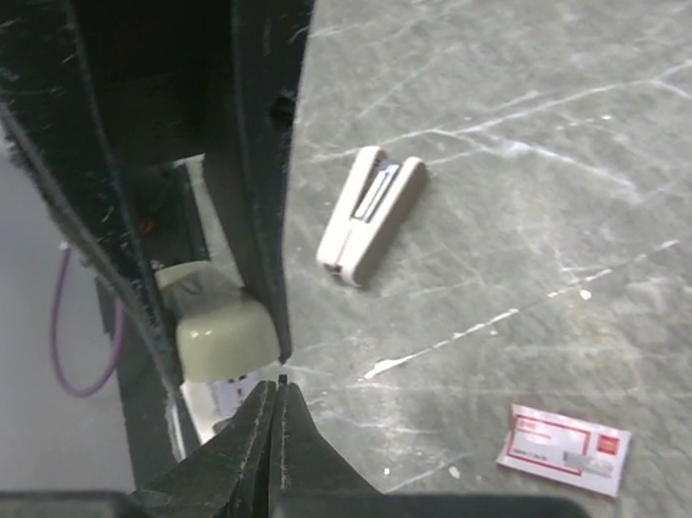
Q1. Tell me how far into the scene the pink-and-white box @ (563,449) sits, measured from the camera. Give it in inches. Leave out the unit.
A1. 13.1

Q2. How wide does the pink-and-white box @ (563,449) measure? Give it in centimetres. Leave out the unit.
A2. 3.9

